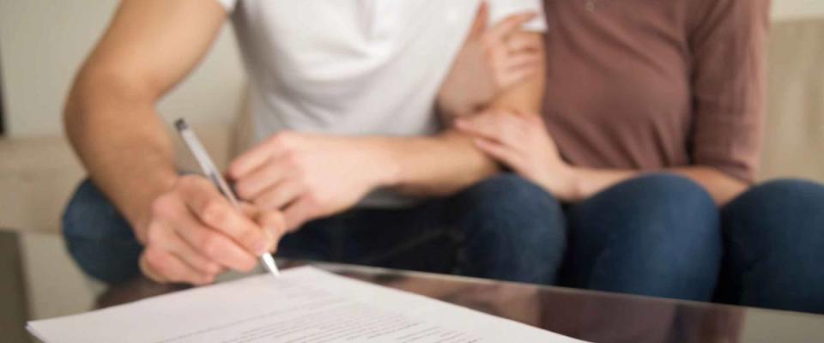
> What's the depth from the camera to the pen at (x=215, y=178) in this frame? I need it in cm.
64.0cm
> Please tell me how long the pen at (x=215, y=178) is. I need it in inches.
5.2in
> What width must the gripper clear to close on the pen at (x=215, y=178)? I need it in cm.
0.8cm
